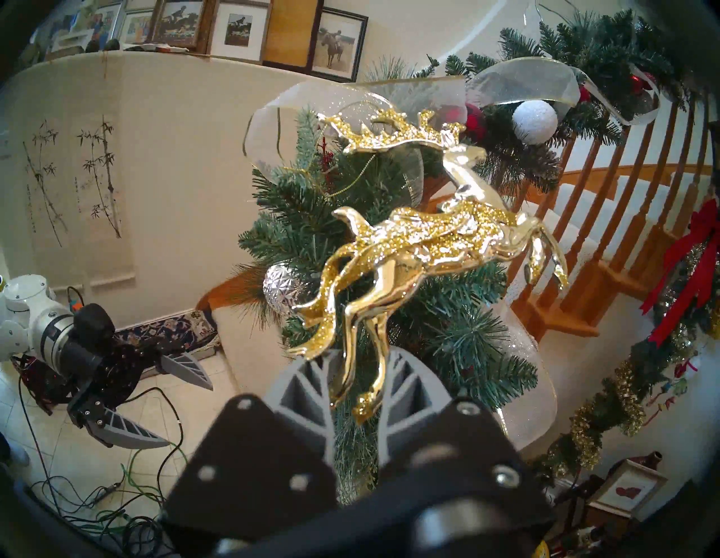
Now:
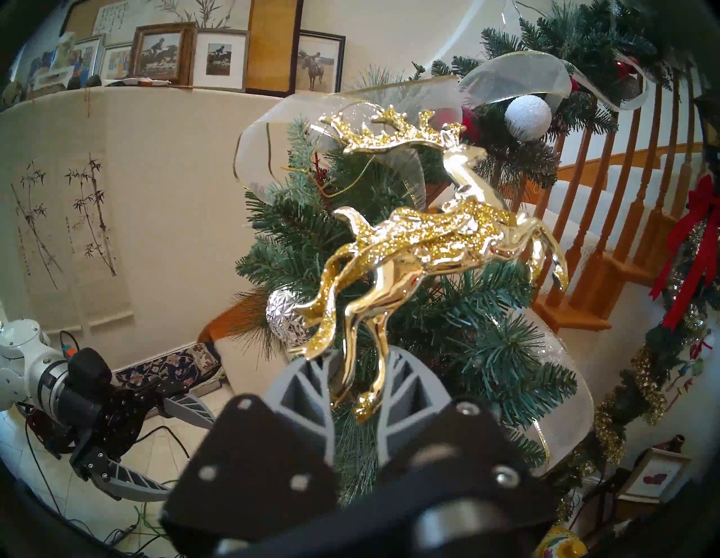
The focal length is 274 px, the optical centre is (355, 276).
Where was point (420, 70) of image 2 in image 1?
[434, 63]
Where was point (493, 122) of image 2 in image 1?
[499, 122]
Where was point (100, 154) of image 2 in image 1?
[113, 117]
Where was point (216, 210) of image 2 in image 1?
[224, 181]
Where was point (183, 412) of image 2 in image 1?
[179, 369]
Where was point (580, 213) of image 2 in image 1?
[581, 218]
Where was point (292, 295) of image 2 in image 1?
[288, 271]
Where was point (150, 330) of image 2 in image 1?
[150, 294]
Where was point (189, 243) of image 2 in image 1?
[195, 211]
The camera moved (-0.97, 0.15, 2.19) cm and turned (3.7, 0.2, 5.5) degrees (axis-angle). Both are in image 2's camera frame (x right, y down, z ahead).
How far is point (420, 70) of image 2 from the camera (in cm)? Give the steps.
Match in image 1: (434, 63)
Lens distortion: too large to triangulate
Estimated depth ≈ 40.7 cm
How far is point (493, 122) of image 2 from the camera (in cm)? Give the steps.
Match in image 1: (499, 122)
Lens distortion: too large to triangulate
Estimated depth ≈ 39.4 cm
